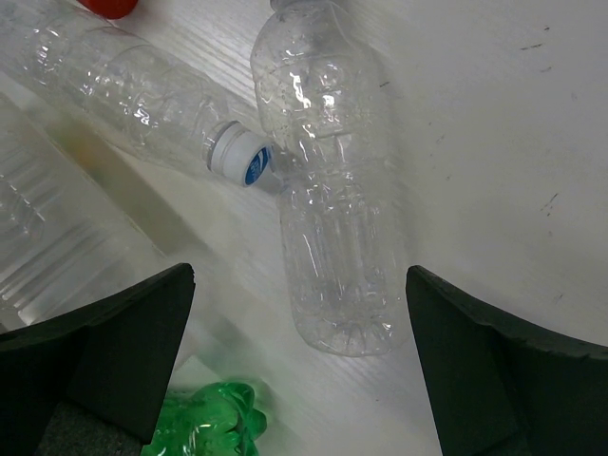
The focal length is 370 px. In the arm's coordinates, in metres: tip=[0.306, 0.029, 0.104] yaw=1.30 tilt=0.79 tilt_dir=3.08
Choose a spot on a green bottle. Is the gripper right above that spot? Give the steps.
Green bottle: pixel (214, 422)
Spot straight below the gripper: (330, 243)
Offset right in the picture ≈ -0.067 m
Offset up in the picture ≈ -0.110 m
Picture right, in the arm's axes = (cos(yaw), sin(yaw)) = (cos(1.30), sin(1.30)) = (0.267, 0.964)
Picture up, in the arm's axes = (-sin(yaw), cos(yaw)) = (-0.964, 0.267)
Move = offset right × picture right + offset up × picture up = -0.067 × (0.267, 0.964) + (-0.110) × (-0.964, 0.267) = (0.088, -0.094) m
New position = tip + move = (0.306, 0.029) + (0.088, -0.094) = (0.394, -0.065) m
Length of the move = √(0.088² + (-0.094)²) = 0.129 m
Lined up (within 0.02 m)? 0.129 ≥ 0.02, so no
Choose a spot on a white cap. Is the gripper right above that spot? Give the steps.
White cap: pixel (241, 152)
Spot straight below the gripper: (330, 243)
Offset right in the picture ≈ -0.044 m
Offset up in the picture ≈ 0.052 m
Picture right, in the arm's axes = (cos(yaw), sin(yaw)) = (cos(1.30), sin(1.30)) = (0.267, 0.964)
Picture up, in the arm's axes = (-sin(yaw), cos(yaw)) = (-0.964, 0.267)
Move = offset right × picture right + offset up × picture up = -0.044 × (0.267, 0.964) + 0.052 × (-0.964, 0.267) = (-0.062, -0.029) m
New position = tip + move = (0.306, 0.029) + (-0.062, -0.029) = (0.244, 0.000) m
Length of the move = √((-0.062)² + (-0.029)²) = 0.068 m
Lined up (within 0.02 m)? 0.068 ≥ 0.02, so no
